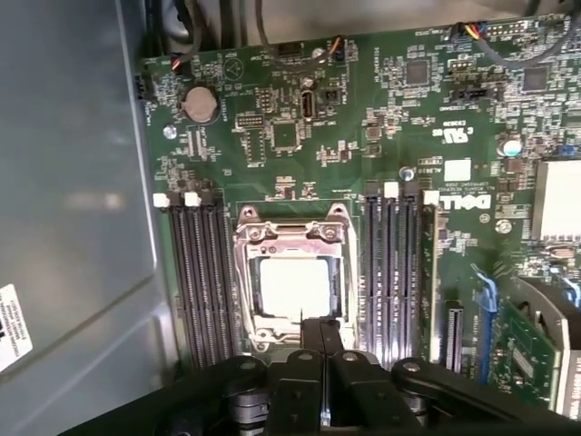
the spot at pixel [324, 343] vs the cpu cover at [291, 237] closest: the spot at pixel [324, 343]
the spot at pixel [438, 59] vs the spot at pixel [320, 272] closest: the spot at pixel [438, 59]
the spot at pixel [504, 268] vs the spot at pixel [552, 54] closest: the spot at pixel [552, 54]
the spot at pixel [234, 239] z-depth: 9 inches
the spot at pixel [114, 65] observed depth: 8 inches
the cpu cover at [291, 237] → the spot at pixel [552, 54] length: 6 inches
